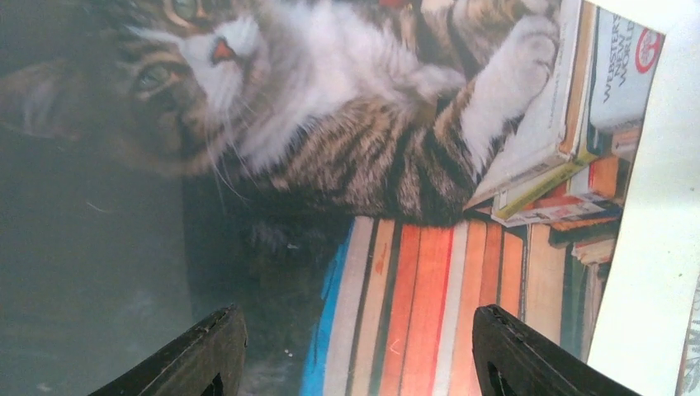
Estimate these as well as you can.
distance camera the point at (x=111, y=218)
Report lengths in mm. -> 135
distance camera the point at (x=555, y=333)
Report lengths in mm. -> 165
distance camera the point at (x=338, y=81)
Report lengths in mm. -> 158
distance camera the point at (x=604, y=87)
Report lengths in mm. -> 182
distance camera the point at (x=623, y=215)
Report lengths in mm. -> 177
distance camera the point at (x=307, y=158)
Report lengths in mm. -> 152
